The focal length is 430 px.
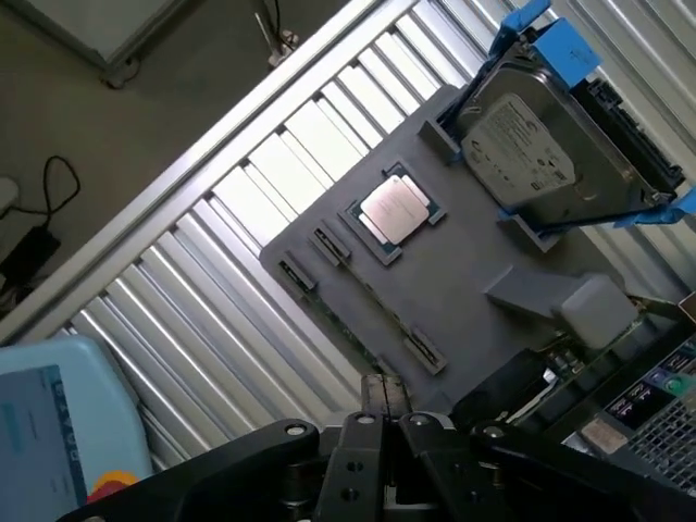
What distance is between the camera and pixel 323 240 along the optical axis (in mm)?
312

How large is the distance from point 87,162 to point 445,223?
1.186m

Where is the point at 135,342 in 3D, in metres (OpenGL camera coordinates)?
(-0.175, -0.063, -0.353)

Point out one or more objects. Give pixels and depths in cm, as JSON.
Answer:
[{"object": "ram", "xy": [361, 321], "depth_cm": 34.1}, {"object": "grey holder tray", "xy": [457, 272], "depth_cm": 33.8}, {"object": "teach pendant", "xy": [54, 425], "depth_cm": 31.9}]

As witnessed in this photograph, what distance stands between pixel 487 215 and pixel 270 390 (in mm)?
225

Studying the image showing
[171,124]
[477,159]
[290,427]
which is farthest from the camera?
[171,124]

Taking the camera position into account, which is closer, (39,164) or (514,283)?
(514,283)

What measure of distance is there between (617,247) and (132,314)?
0.400 meters

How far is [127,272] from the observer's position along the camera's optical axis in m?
0.351

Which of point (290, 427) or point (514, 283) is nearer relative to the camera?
point (290, 427)

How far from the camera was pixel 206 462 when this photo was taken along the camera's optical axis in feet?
0.287

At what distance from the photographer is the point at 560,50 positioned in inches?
7.12

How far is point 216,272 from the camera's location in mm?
350

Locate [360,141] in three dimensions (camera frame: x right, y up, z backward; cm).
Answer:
(1.1, 10.0, -34.3)

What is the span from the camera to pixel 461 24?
0.340m

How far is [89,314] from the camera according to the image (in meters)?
0.353

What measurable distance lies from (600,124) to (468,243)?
0.157 m

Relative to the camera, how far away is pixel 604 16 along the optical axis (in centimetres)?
33.9
